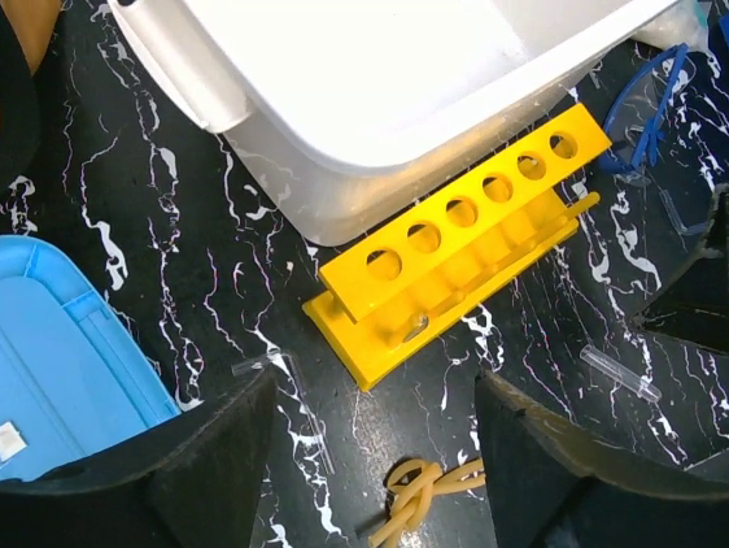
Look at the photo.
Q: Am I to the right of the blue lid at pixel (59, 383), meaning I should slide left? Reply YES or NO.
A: YES
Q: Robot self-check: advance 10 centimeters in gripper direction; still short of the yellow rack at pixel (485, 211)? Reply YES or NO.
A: YES
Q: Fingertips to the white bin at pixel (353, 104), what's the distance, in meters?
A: about 0.335 meters
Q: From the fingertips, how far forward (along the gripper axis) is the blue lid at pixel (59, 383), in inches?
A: about 3.7 inches
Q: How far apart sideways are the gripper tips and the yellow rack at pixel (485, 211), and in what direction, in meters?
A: 0.069 meters right
